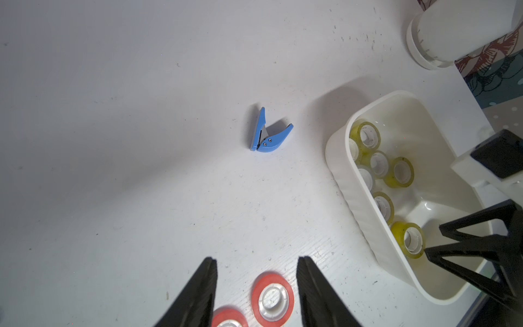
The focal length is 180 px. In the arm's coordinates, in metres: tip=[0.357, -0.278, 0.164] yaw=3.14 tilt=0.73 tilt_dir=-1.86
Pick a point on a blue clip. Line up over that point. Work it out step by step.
Blue clip: pixel (265, 143)
Going straight down, the gripper lands at: (230, 228)
Offset right in the image ≈ 0.043 m
Offset up in the image ≈ 0.103 m
Image right, in the arm's axes = (cos(yaw), sin(yaw)) = (cos(3.14), sin(3.14)) = (-1.000, 0.002)
Image up, in the arm's axes = (-sin(yaw), cos(yaw)) = (-0.002, -1.000)
Move = offset right × image right + offset up × image up = 0.043 × (-1.000, 0.002) + 0.103 × (-0.002, -1.000) = (-0.043, -0.103) m
Goal = tip + move = (0.357, -0.278) + (-0.043, -0.103) = (0.314, -0.381) m
Distance to move = √((-0.043)² + (-0.103)²) = 0.112 m
Already lined up (within 0.02 m)? 0.112 ≥ 0.02, so no
